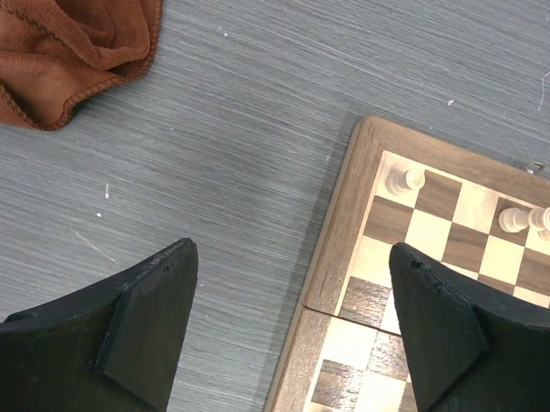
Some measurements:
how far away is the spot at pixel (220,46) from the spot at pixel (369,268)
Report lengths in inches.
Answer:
They're about 7.8 inches apart.
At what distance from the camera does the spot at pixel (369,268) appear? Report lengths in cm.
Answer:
Its depth is about 25.9 centimeters.
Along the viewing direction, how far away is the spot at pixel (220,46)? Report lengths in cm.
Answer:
It's about 28.8 centimeters away.
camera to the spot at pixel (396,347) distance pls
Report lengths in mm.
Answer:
About 257 millimeters from the camera.
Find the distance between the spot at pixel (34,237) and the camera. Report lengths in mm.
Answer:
The camera is 271 millimeters from the spot at pixel (34,237).
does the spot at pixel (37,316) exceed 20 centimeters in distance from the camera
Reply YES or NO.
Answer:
NO
